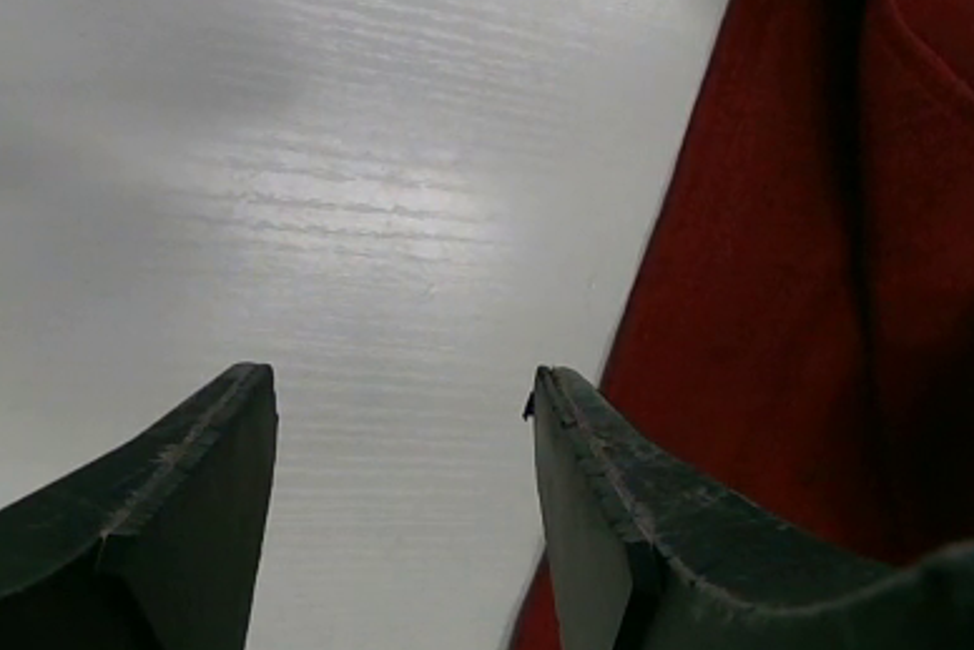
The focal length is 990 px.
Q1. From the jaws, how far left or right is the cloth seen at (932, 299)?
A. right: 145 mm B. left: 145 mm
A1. A.

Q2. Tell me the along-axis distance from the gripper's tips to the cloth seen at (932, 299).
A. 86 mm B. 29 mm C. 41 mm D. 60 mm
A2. A.

